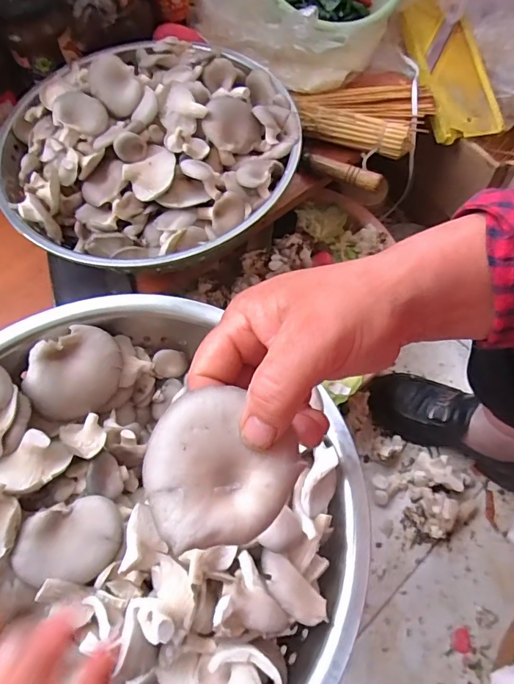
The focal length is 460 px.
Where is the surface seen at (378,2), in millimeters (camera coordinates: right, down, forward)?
(173, -483, 643)

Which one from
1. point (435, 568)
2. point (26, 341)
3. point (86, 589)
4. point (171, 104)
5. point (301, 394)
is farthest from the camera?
point (435, 568)

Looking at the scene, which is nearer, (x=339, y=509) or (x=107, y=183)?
(x=339, y=509)

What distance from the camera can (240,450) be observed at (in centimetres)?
21.6

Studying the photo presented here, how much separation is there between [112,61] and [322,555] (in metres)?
0.510

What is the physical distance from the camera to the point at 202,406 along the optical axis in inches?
8.51

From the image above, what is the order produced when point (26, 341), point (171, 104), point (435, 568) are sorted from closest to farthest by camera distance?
point (26, 341) → point (171, 104) → point (435, 568)

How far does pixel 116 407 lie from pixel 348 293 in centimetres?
28.9

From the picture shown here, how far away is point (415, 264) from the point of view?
0.756 feet

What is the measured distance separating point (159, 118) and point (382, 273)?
364 millimetres

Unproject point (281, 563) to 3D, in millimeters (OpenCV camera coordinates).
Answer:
(17, 158, 332)

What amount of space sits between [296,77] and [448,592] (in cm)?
71.3

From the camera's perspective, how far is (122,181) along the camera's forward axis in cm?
46.1

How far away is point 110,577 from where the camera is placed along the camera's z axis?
1.136 ft

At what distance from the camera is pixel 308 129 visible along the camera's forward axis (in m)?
0.588

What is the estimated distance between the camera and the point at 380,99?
63.8 cm

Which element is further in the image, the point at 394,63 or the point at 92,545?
the point at 394,63

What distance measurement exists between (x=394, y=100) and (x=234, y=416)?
59.6cm

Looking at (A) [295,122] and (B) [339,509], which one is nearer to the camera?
(B) [339,509]

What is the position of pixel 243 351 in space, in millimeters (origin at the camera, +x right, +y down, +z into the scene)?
(-7, 5, 237)

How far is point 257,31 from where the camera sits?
1.984 feet

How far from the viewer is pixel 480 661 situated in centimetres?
56.9

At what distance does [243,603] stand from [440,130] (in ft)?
2.115
